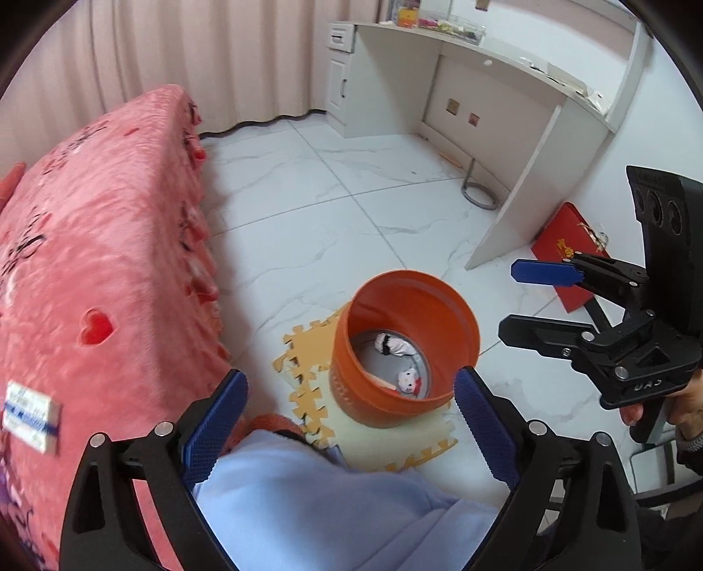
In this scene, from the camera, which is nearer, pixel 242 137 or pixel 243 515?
pixel 243 515

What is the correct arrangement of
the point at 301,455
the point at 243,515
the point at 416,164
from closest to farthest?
the point at 243,515, the point at 301,455, the point at 416,164

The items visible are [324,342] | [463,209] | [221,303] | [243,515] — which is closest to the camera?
[243,515]

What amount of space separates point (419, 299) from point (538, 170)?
0.53 metres

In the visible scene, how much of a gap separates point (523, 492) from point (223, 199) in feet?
3.98

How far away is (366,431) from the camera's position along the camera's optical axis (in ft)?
1.85

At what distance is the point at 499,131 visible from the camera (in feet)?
3.30

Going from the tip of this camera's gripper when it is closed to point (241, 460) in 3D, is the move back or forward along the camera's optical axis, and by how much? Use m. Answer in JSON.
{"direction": "forward", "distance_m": 0.062}

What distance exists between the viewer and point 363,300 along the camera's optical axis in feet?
1.55

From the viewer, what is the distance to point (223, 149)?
1214 mm

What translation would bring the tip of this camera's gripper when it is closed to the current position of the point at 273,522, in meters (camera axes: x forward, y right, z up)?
(0.008, -0.053, -0.120)

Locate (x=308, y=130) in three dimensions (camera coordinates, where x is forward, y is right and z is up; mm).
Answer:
(1364, -242, 1020)

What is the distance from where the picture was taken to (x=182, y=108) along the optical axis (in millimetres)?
652

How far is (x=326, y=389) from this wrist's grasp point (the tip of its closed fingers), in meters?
0.51

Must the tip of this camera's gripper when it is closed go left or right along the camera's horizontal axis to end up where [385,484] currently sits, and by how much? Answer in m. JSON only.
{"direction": "right", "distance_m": 0.040}

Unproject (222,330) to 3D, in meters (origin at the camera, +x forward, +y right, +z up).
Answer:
(0.716, -0.364, -0.082)

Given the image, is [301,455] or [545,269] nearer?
[545,269]

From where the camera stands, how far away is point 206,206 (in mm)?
971

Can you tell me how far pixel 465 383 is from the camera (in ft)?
0.33

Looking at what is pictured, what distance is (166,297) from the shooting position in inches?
11.63

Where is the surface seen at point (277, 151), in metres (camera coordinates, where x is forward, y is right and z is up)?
(1.218, -0.370, 0.786)

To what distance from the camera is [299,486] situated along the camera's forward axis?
0.18 metres

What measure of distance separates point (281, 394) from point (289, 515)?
0.53 meters

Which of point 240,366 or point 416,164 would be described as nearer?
point 240,366

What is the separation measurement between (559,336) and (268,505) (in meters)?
0.21

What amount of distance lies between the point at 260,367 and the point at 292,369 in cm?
9.6

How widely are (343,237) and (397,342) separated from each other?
466 millimetres
